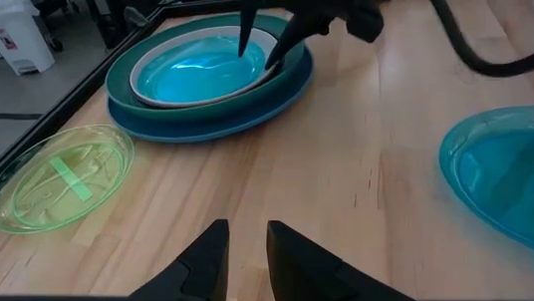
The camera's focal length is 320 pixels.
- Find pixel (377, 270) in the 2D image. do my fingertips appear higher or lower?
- higher
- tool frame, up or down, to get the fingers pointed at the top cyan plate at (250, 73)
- up
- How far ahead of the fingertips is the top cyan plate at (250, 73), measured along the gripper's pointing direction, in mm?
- about 300 millimeters
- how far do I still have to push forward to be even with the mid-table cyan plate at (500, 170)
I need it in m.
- about 0.140 meters
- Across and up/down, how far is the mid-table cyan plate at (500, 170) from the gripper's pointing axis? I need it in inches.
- 8.0 inches right, 0.8 inches down
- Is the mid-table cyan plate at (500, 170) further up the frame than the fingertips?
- yes
